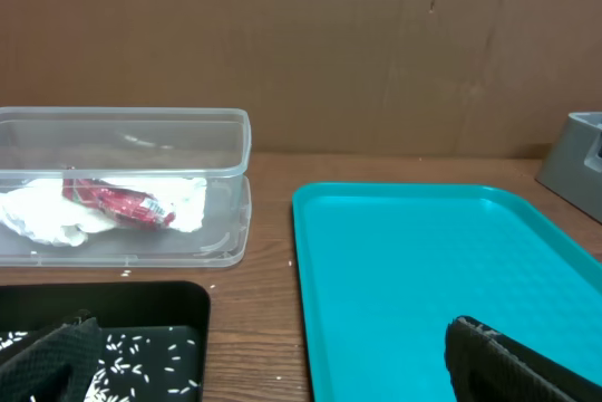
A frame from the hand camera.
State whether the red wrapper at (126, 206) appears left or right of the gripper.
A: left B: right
A
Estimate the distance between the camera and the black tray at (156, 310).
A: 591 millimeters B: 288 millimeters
B
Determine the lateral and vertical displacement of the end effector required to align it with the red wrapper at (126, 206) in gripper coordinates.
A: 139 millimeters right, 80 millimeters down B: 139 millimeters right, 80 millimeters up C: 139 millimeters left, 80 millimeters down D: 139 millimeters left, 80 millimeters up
C
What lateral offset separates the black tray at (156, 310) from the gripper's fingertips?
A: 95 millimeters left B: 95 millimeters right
A
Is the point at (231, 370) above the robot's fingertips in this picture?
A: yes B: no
B
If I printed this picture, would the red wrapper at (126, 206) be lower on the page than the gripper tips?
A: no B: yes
A
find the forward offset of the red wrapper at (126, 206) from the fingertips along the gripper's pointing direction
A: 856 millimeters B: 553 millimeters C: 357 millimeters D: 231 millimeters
D
